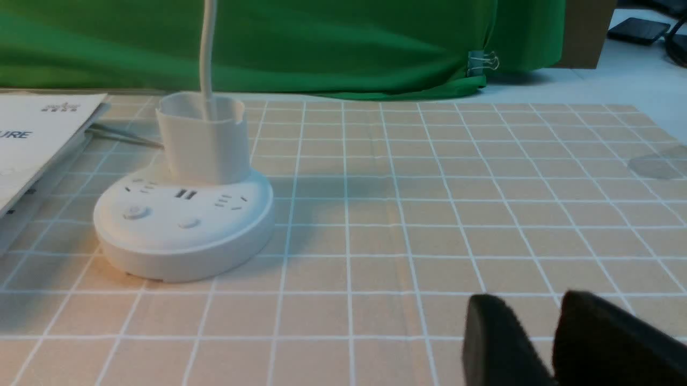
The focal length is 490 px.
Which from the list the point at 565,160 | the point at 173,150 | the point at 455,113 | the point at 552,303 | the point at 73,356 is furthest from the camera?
the point at 455,113

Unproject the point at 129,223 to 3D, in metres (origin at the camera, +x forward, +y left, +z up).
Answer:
(0.350, 0.153, -0.018)

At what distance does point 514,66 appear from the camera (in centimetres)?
66.0

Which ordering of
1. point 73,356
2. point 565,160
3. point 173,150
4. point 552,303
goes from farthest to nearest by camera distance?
point 565,160 → point 173,150 → point 552,303 → point 73,356

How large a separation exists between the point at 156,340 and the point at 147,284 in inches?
2.11

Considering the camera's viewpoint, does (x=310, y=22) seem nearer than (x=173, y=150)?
No

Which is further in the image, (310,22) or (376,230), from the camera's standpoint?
(310,22)

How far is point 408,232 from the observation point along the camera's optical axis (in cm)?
40.1

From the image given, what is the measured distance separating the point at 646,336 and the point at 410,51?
568mm

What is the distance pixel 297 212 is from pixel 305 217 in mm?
11

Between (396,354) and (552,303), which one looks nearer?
(396,354)

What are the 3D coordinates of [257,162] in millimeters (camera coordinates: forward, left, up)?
(489, 87, 35)

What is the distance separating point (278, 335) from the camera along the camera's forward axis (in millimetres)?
309

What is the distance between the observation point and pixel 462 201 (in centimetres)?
44.1

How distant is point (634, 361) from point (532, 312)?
25.3cm

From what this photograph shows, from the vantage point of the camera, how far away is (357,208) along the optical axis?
16.79 inches

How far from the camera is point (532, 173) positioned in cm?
48.5

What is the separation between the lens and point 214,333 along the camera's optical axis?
30.9cm

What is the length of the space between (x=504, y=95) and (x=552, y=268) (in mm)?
346

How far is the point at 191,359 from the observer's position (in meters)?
0.293

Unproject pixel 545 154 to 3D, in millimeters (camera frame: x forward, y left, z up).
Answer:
(520, -215, 47)

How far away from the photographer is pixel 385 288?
1.136 ft

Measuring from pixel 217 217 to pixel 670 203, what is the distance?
0.404m
